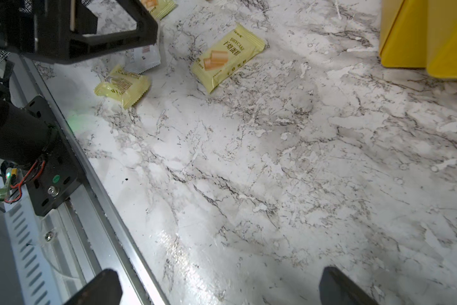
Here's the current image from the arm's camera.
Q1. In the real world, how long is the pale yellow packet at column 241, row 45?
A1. 8.6 cm

